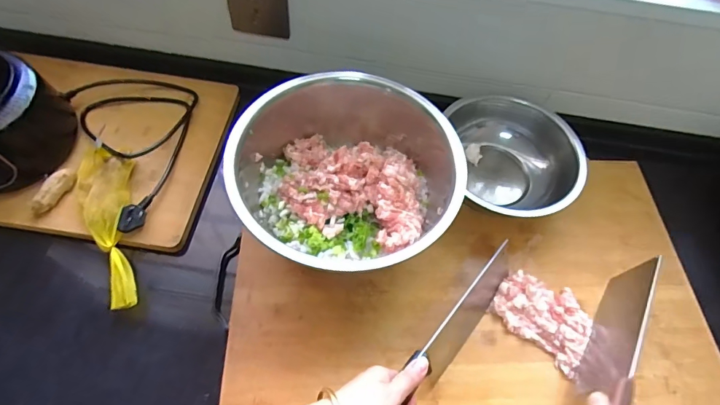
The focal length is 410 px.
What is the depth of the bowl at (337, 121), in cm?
51.7
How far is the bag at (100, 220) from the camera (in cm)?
52.6
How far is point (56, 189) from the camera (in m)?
0.546
